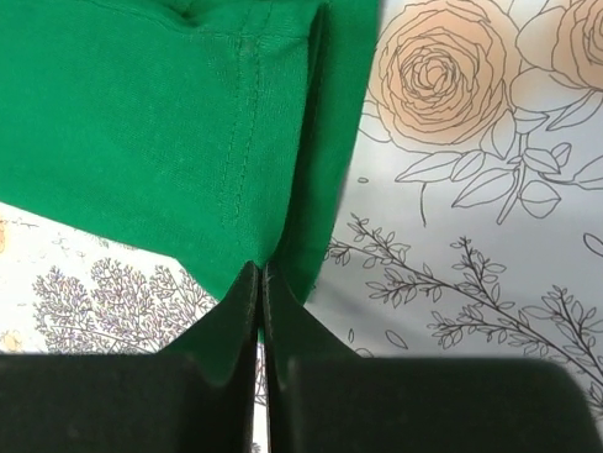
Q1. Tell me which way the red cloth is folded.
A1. The cloth is green, not red.

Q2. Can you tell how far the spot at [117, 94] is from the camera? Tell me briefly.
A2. About 17.7cm.

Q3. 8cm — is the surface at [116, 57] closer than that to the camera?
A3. nope

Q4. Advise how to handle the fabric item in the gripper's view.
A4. Pinch a folded edge gently and lift it slowly so the fabric doesn't bunch up or snag.

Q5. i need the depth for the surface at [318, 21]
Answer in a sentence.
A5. The camera is 13.7cm from the surface at [318, 21].

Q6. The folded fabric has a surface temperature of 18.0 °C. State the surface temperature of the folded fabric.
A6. The folded fabric has a surface temperature of 18.0 °C.

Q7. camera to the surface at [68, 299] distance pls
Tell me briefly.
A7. Estimated at 23.0cm.

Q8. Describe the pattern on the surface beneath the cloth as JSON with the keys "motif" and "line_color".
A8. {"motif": "flowers and leafy branches", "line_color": "black"}

